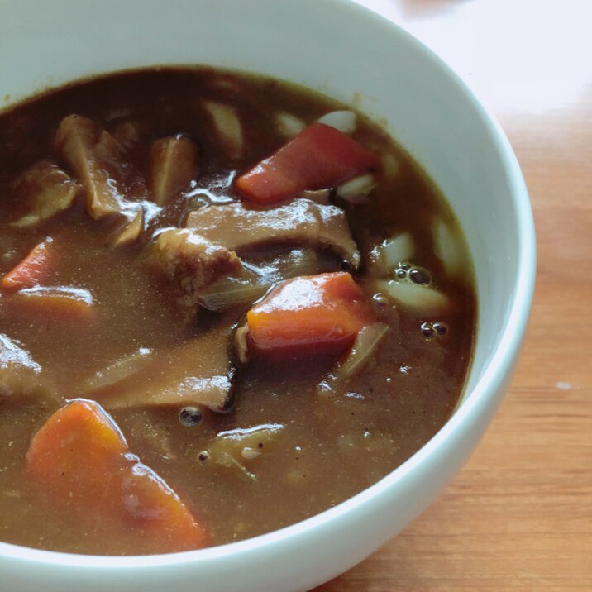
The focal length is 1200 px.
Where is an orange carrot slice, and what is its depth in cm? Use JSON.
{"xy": [107, 482], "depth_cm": 24.1}
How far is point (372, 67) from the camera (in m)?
0.299
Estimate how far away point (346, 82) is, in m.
0.309
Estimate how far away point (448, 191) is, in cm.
28.7
